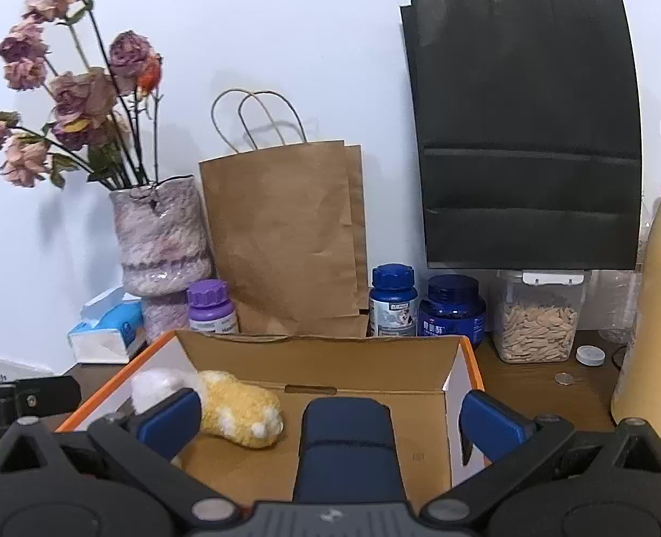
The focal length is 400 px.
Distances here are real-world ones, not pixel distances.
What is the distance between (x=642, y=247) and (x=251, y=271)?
1.644ft

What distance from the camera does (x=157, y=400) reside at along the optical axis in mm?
286

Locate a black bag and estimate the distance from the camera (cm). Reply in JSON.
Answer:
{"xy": [526, 125], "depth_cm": 35.7}

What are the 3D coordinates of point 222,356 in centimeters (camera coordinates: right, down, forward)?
(-12.2, 9.8, 43.1)

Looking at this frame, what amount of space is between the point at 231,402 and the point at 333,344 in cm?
12.5

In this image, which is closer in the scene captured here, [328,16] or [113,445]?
[113,445]

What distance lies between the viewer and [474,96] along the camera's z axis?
0.36 m

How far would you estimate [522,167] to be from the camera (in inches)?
14.47

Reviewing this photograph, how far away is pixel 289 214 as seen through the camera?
1.542 ft

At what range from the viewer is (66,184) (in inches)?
24.23

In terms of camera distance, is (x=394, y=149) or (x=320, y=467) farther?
(x=394, y=149)

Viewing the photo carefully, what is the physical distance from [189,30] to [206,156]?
0.20 metres

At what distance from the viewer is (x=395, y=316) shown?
48.7 centimetres

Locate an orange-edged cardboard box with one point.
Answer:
[472, 383]

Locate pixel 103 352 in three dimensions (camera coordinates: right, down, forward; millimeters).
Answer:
(-325, 115, 495)

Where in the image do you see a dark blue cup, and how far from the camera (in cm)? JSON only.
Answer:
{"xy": [345, 448], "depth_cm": 25.4}

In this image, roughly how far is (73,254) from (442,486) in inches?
28.66

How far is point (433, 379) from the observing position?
1.279 ft

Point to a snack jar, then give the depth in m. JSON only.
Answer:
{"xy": [536, 316], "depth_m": 0.413}

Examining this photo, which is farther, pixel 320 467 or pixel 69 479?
pixel 320 467

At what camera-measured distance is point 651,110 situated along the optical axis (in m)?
0.40
